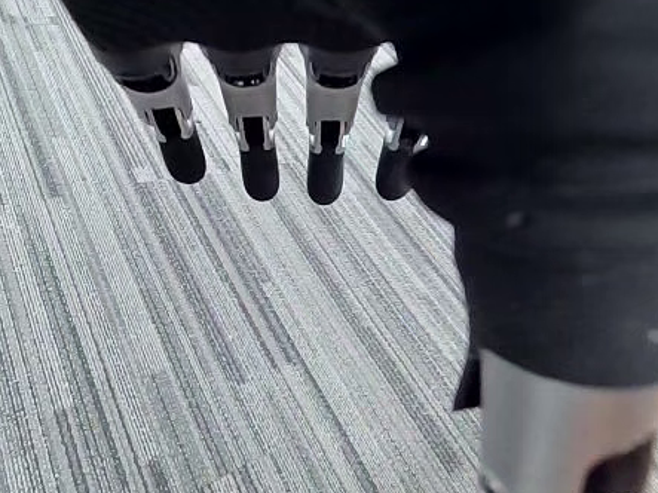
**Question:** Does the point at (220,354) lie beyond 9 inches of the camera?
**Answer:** yep

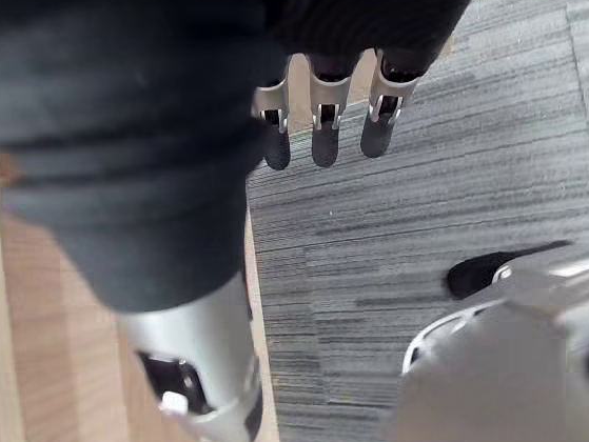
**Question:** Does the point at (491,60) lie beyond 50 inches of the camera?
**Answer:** nope

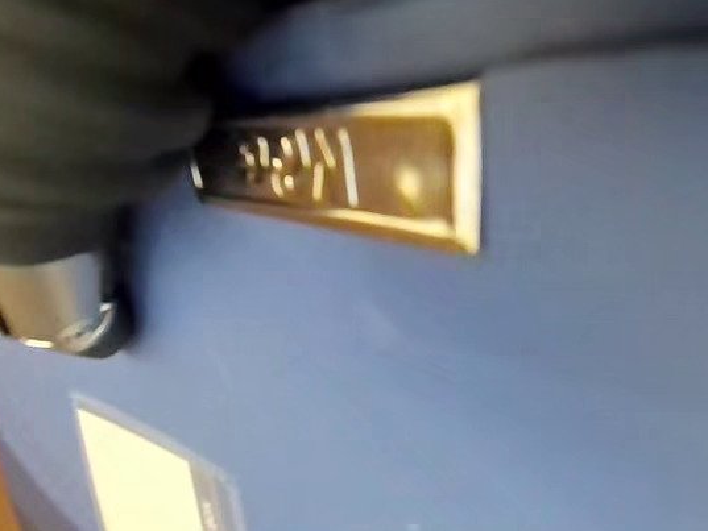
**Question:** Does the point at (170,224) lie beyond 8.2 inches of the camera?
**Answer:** nope

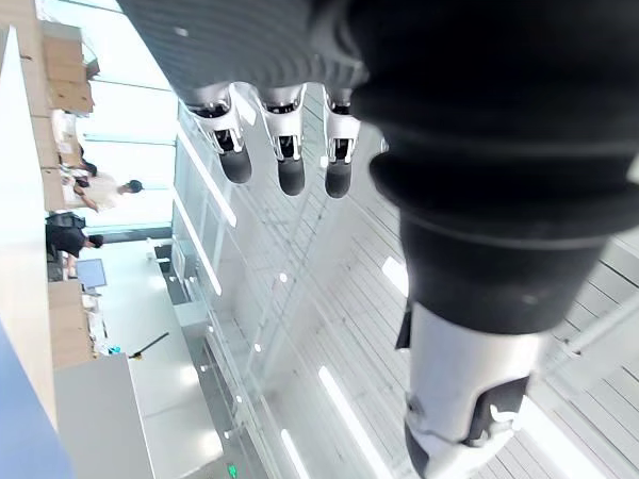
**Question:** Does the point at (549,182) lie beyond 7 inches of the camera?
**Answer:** nope

